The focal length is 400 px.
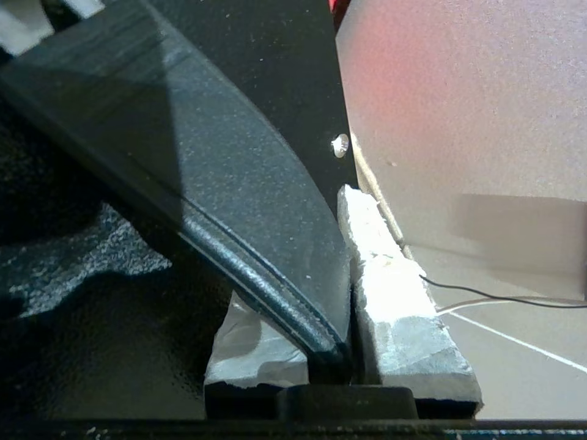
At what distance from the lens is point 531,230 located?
404 millimetres

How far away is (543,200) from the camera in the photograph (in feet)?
1.188

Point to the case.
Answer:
[44, 329]

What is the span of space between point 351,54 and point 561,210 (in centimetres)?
23.9

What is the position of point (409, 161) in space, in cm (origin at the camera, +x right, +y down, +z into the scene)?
(12.9, -6.6, 43.6)

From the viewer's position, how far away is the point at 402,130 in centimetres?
40.3

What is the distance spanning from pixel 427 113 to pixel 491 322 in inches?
17.07

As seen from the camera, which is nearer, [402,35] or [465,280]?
[402,35]

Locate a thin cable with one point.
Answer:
(527, 300)

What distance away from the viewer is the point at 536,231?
1.313 feet

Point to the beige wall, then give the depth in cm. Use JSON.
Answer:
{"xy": [502, 98], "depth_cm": 30.5}

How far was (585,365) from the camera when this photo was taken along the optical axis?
0.558 m

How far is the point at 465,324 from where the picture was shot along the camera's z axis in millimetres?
702

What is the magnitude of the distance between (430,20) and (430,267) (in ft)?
1.327

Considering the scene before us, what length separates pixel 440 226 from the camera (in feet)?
1.645

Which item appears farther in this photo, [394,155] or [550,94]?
[394,155]

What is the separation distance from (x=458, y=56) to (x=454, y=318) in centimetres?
54.2

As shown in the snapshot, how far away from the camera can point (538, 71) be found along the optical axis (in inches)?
10.67

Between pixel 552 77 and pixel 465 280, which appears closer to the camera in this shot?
pixel 552 77

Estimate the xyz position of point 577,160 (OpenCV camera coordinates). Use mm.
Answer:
(223, -47, 308)
